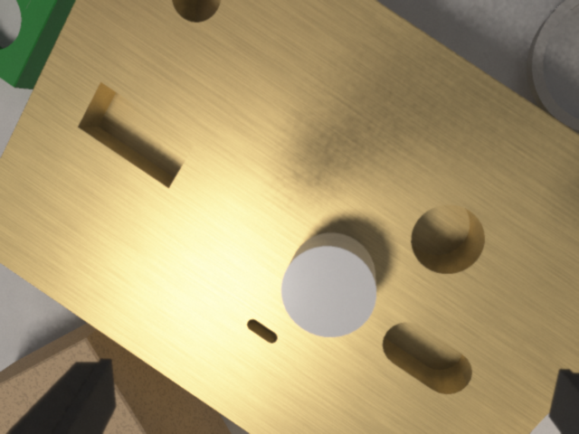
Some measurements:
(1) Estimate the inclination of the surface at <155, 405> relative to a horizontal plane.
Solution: 90°
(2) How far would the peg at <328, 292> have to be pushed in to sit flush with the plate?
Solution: 2 centimeters
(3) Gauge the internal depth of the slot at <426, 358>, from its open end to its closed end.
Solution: 2 centimeters
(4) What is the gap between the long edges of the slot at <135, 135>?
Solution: 2 centimeters
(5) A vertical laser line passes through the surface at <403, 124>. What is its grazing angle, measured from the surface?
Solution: 90°
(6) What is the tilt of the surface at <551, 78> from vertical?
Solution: 90°
